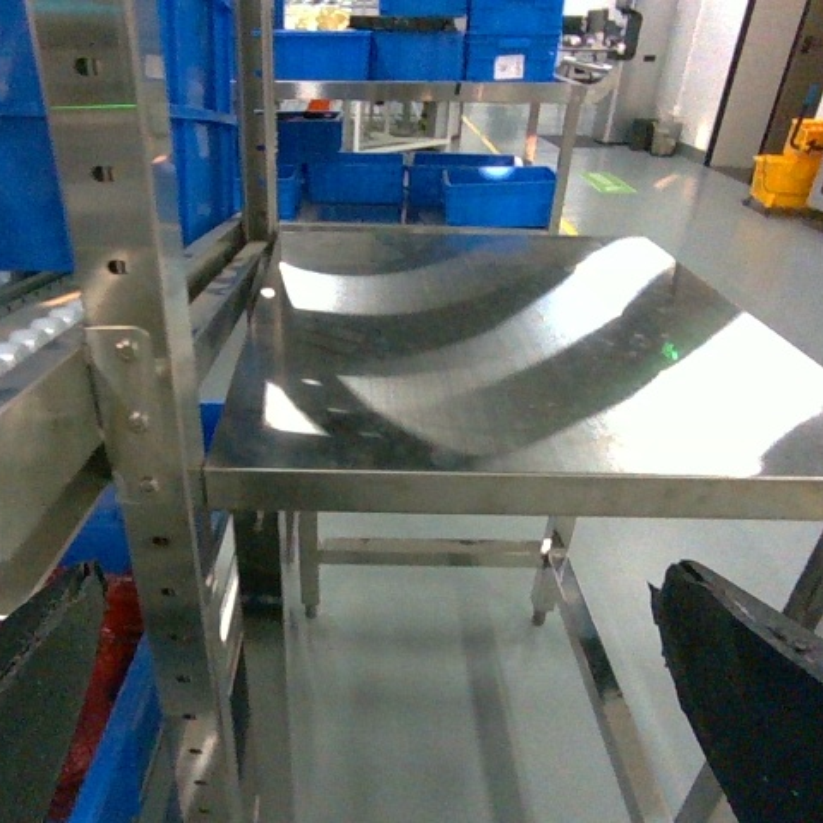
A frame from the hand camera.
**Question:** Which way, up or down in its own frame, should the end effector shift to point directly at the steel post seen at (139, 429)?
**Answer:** Down.

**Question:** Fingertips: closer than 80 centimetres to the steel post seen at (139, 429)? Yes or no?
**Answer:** Yes.

